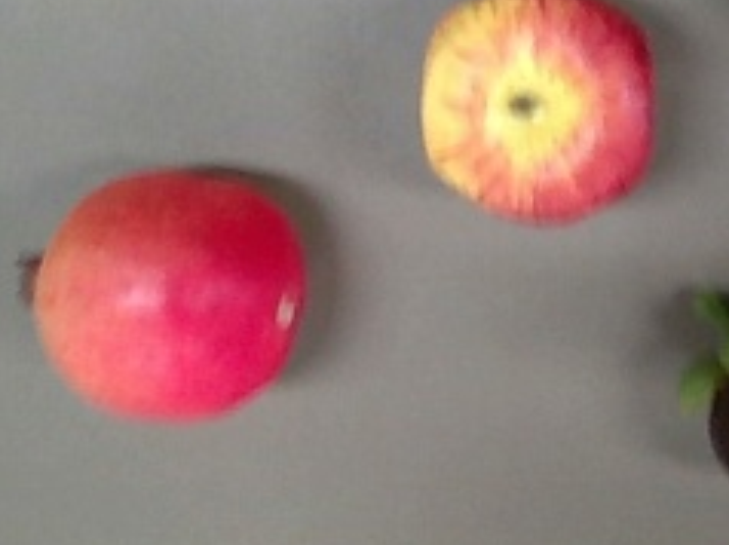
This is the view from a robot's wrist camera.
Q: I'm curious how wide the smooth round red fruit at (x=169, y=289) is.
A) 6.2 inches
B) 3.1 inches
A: B) 3.1 inches
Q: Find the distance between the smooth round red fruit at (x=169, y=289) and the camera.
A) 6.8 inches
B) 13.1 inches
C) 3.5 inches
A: B) 13.1 inches
